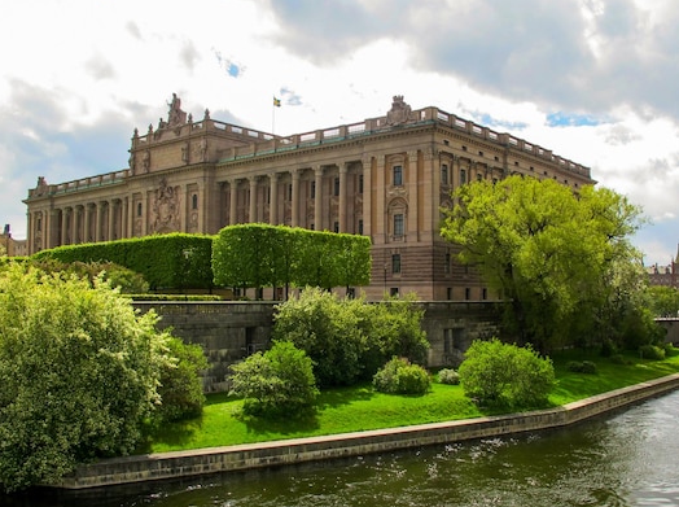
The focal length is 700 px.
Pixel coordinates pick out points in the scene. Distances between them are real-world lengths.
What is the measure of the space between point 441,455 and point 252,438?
26.5ft

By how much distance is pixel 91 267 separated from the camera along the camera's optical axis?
4671 centimetres

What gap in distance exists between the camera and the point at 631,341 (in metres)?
62.8

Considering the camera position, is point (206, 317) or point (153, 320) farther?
point (206, 317)

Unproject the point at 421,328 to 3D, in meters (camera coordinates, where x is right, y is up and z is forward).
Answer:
(5.61, -5.11, 47.46)

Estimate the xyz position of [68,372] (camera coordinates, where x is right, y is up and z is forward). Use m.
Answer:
(-9.68, -4.26, 25.17)

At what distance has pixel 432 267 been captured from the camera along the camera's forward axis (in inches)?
2637

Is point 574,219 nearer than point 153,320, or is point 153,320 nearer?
point 153,320

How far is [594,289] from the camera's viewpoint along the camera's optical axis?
52872 mm

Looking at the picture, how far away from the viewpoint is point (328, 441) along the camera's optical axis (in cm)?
2884

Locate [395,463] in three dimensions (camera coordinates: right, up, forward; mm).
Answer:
(2301, -8555, 28332)

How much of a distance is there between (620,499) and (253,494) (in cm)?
1261

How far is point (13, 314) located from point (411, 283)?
1842 inches

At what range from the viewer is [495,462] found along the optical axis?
93.8 feet

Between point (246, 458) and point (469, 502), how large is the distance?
8.79 metres

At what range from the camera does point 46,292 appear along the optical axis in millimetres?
25520

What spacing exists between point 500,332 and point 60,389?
3761 cm

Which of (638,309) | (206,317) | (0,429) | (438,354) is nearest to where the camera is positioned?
(0,429)

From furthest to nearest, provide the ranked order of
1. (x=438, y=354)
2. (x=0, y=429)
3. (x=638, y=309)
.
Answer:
(x=638, y=309)
(x=438, y=354)
(x=0, y=429)

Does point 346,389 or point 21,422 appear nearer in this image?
point 21,422

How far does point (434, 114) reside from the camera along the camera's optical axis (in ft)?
220

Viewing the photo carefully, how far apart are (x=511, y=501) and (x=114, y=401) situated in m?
14.6

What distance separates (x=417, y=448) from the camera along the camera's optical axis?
3080 centimetres
